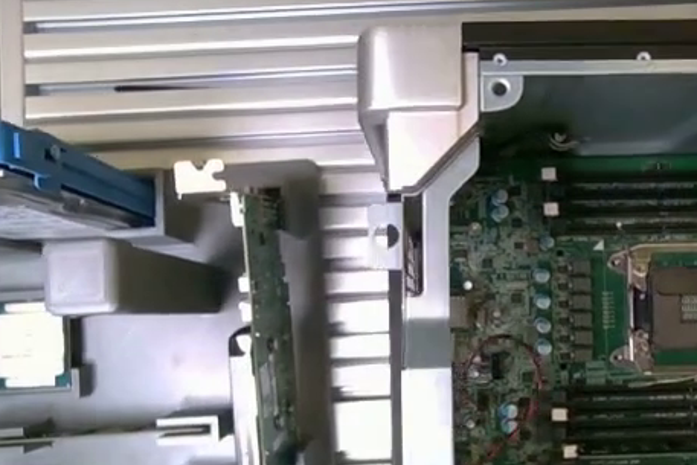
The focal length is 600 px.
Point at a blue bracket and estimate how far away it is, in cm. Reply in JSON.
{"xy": [29, 153], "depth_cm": 22.7}
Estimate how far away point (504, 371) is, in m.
0.35
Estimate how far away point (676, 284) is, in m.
0.35
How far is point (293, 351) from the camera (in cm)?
36.2
